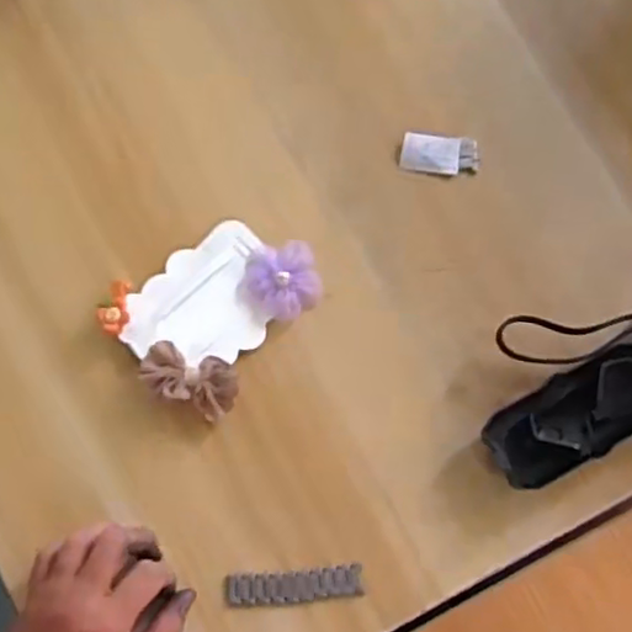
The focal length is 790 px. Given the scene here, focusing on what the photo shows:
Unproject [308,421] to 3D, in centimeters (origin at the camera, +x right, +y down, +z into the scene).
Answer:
(-0.5, 6.7, 49.3)

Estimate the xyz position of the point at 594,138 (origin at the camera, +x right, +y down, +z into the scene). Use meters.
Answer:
(0.181, -0.114, 0.542)

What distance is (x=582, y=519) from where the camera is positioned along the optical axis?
48.7 centimetres

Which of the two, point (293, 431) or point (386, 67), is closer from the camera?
point (293, 431)

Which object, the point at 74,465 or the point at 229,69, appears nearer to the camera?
the point at 74,465

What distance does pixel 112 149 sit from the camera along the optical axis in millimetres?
526

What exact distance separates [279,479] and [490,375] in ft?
0.49

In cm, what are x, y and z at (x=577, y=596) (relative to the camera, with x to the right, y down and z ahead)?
(15.9, 17.1, 47.3)

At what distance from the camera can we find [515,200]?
1.766ft

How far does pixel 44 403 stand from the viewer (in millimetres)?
484

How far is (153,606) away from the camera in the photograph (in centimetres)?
43.9

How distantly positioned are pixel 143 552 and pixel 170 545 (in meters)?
0.03

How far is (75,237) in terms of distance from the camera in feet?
1.68

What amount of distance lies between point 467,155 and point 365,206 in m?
0.08

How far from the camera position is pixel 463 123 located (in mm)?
549

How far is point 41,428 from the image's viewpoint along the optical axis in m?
0.48

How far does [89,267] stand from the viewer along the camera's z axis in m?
0.51

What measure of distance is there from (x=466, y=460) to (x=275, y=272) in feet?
0.55

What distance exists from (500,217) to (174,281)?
217mm

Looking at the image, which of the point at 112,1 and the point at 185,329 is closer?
the point at 185,329

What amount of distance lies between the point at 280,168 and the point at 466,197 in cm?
12.4
